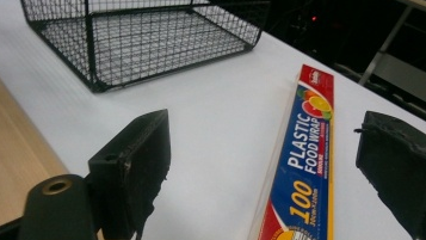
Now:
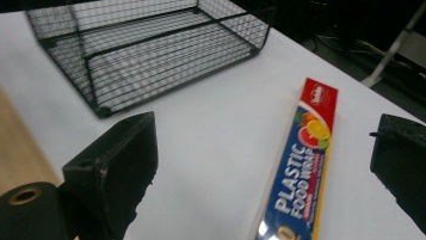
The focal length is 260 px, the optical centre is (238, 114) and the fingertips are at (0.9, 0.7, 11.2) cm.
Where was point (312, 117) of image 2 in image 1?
[312, 94]
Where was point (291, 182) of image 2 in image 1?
[301, 144]
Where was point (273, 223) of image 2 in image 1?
[288, 178]
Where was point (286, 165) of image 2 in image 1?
[294, 129]
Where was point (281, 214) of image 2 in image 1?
[294, 169]
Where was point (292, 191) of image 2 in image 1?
[303, 151]
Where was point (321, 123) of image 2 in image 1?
[322, 99]
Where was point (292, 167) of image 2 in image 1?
[300, 132]
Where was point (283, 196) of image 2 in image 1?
[294, 155]
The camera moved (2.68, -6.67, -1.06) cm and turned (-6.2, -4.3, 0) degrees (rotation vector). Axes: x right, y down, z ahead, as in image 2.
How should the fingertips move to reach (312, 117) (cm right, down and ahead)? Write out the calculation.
In image 1: (312, 94)
Lens distortion: small
Corrected for the turn = (312, 94) rotated by (6.2, 4.3, 0) degrees = (335, 64)
Disparity in y = 64 − 117 = -53 px
Pixels from centre = 64 − 114 = -50 px
Depth = (focal length × move down − pixels from centre × move ahead) / disparity = (260 × (-6.67) − (-50) × (-1.06)) / (-53) = (-1734.2 − 53) / (-53) = -1787.2 / (-53) = 33.7 cm
Right of the camera = (x − centre x) × depth / focal length = (312 − 238) × 33.7 / 260 = 9.6 cm
Down from the camera = (y − centre y) × depth / focal length = (117 − 114) × 33.7 / 260 = 0.4 cm
Offset = (right, down, depth) − fingertips = (9.6, 0.4, 33.7) − (0.9, 0.7, 11.2) = (8.7, -0.3, 22.5) cm
Would closing now pinch that exact spot? no
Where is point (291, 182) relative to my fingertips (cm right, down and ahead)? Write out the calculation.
In image 1: (301, 144)
Lens distortion: small
Corrected for the turn = (301, 144) rotated by (6.2, 4.3, 0) degrees = (322, 116)
Disparity in y = 116 − 182 = -66 px
Pixels from centre = 116 − 114 = 2 px
Depth = (focal length × move down − pixels from centre × move ahead) / disparity = (260 × (-6.67) − 2 × (-1.06)) / (-66) = (-1734.2 − (-2.12)) / (-66) = -1732.08 / (-66) = 26.2 cm
Right of the camera = (x − centre x) × depth / focal length = (291 − 238) × 26.2 / 260 = 5.3 cm
Down from the camera = (y − centre y) × depth / focal length = (182 − 114) × 26.2 / 260 = 6.9 cm
Offset = (right, down, depth) − fingertips = (5.3, 6.9, 26.2) − (0.9, 0.7, 11.2) = (4.4, 6.2, 15.0) cm
Would closing now pinch that exact spot? no
